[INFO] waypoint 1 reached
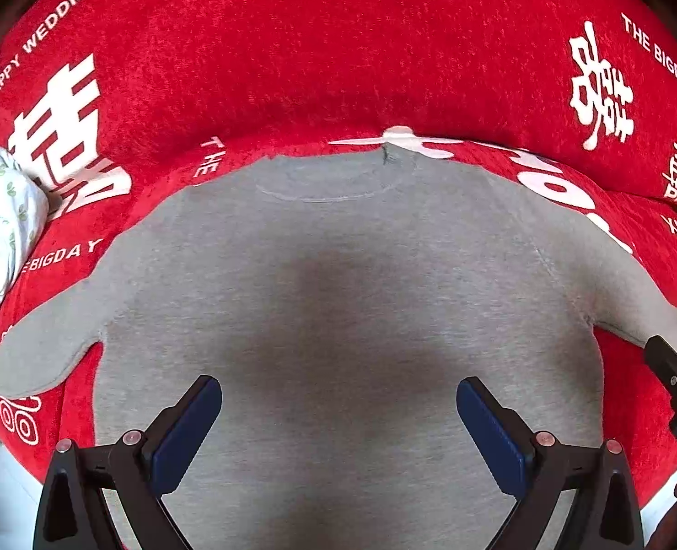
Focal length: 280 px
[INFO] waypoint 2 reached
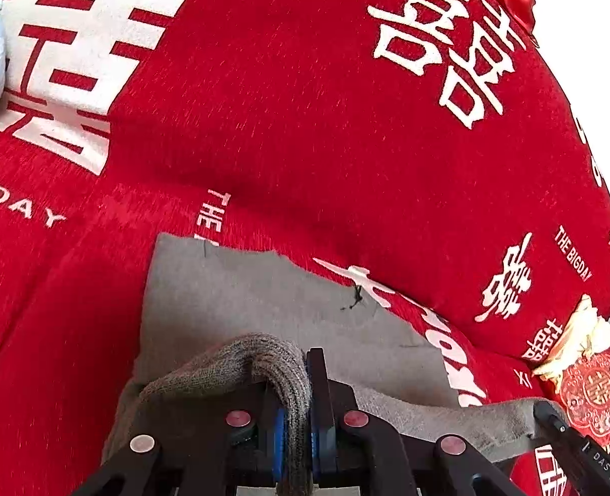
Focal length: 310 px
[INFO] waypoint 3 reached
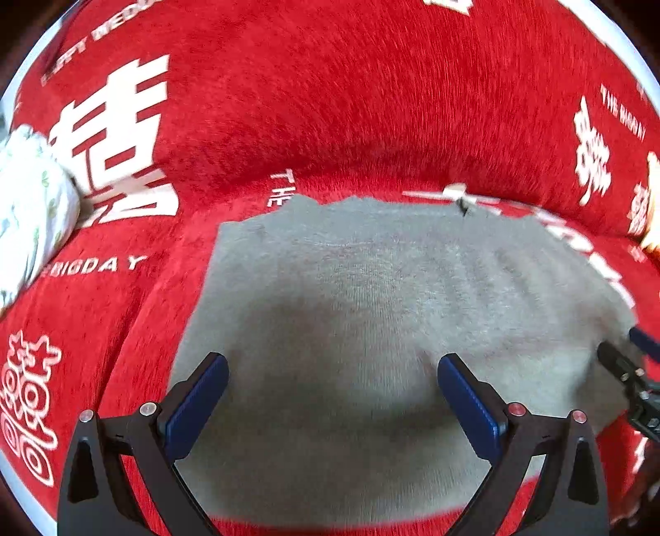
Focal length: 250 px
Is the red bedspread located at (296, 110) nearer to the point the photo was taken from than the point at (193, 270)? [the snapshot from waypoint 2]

no

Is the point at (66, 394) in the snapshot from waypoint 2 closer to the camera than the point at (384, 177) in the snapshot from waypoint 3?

yes

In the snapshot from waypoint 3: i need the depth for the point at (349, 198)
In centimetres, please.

about 28.3cm

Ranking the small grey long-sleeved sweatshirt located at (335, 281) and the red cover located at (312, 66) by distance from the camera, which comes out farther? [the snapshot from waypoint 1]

the red cover

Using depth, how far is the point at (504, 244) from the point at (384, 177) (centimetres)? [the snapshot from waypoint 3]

about 18.1cm

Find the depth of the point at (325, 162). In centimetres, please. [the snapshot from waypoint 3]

about 30.6cm

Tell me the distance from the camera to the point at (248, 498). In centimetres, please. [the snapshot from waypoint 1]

about 12.6cm

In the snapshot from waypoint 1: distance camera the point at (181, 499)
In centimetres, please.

about 12.4cm

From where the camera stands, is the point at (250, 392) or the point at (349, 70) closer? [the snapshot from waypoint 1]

the point at (250, 392)

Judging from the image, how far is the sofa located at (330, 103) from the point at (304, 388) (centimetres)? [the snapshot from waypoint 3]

about 27.8cm

